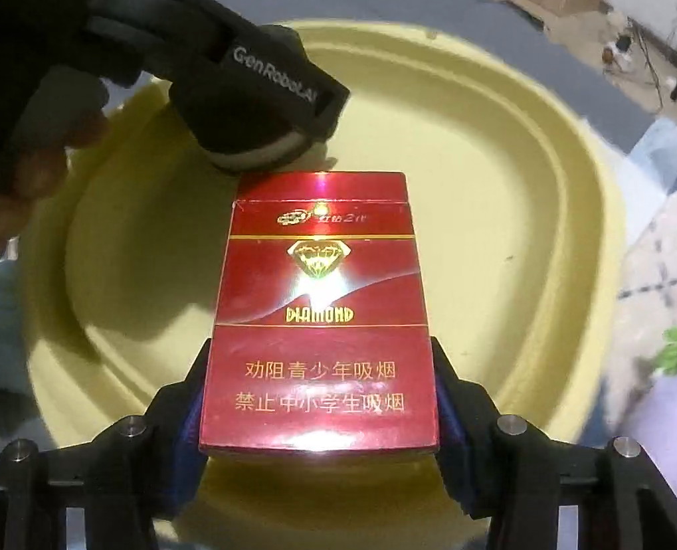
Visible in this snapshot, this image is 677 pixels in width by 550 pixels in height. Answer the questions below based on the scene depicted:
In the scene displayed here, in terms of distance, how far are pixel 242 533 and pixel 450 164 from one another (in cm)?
19.4

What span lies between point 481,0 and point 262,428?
451mm

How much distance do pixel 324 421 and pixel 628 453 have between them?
72mm

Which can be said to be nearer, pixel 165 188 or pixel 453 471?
pixel 453 471

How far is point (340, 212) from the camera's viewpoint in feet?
0.45

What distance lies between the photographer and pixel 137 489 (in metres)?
0.07

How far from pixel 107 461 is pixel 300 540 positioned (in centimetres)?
6.4

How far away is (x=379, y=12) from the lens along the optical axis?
34.1cm

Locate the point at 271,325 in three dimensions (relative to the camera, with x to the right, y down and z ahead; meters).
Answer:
(-0.018, 0.014, 0.112)

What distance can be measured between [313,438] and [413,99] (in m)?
0.20

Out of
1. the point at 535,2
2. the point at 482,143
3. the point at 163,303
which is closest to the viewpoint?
the point at 163,303

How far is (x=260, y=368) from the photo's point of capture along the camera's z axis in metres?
0.10

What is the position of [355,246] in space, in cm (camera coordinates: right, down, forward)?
(0.5, -0.9, 12.8)

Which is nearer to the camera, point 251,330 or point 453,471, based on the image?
point 453,471

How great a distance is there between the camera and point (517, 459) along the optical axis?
0.237 ft

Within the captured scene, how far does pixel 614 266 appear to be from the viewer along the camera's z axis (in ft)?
0.46

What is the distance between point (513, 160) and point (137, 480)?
21.7 cm

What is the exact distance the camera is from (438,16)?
1.103ft

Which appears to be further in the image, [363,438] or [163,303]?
[163,303]

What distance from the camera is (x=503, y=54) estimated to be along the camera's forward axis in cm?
30.8

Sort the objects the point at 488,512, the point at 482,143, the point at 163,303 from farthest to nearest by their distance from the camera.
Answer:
the point at 482,143
the point at 163,303
the point at 488,512

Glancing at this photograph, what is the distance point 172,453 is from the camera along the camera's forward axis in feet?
0.25

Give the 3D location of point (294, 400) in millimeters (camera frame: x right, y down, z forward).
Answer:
(-11, 31, 100)
